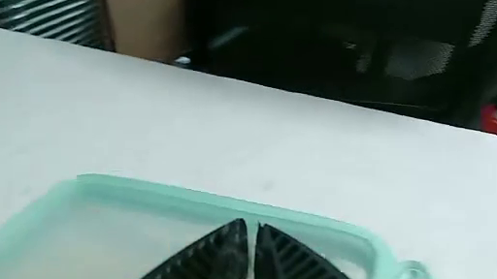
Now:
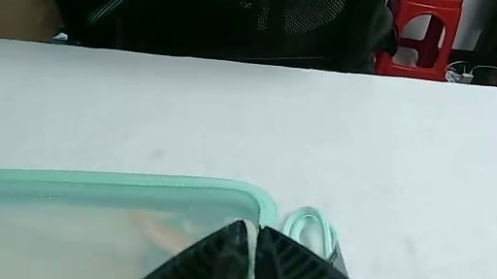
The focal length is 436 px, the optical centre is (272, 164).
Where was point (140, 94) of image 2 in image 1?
[254, 123]
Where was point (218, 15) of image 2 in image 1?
[332, 54]
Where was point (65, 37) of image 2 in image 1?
[187, 61]
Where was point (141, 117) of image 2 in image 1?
[253, 145]
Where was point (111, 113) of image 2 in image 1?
[226, 138]
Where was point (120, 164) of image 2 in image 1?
[231, 187]
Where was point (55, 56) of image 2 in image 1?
[182, 79]
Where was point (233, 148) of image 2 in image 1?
[338, 188]
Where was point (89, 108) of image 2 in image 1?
[208, 131]
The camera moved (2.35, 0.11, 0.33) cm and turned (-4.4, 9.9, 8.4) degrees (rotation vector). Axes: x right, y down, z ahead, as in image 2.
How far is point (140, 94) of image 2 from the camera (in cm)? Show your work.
Match in image 1: (254, 123)
Lens distortion: small
Without the rotation = (254, 123) rotated by (4.4, -9.9, -8.4) degrees = (168, 96)
Parallax in x = 168 − 140 = 28 px
Pixels from centre = 168 − 272 = -104 px
Depth = (focal length × move right − pixels from centre × move ahead) ÷ parallax = (436 × 2.35 − (-104) × 0.33) ÷ 28 = (1024.6 − (-34.32)) ÷ 28 = 1058.92 ÷ 28 = 37.8 cm
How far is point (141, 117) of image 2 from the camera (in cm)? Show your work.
Match in image 1: (253, 145)
Lens distortion: small
Without the rotation = (253, 145) rotated by (4.4, -9.9, -8.4) degrees = (171, 119)
Parallax in x = 171 − 141 = 30 px
Pixels from centre = 171 − 272 = -101 px
Depth = (focal length × move right − pixels from centre × move ahead) ÷ parallax = (436 × 2.35 − (-101) × 0.33) ÷ 30 = (1024.6 − (-33.33)) ÷ 30 = 1057.93 ÷ 30 = 35.3 cm
